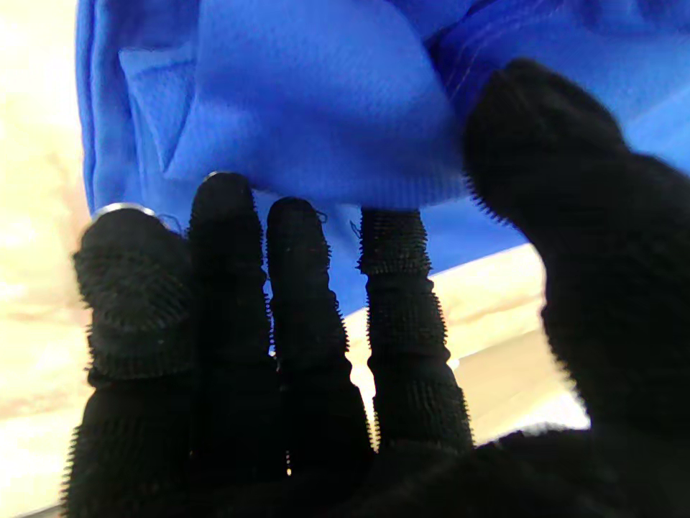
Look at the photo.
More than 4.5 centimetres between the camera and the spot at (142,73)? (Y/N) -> Y.
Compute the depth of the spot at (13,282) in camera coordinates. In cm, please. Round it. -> 15
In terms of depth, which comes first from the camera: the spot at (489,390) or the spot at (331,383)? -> spot at (331,383)
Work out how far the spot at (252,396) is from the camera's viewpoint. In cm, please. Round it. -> 8
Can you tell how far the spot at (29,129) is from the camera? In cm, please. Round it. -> 11
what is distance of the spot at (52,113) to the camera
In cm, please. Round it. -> 11
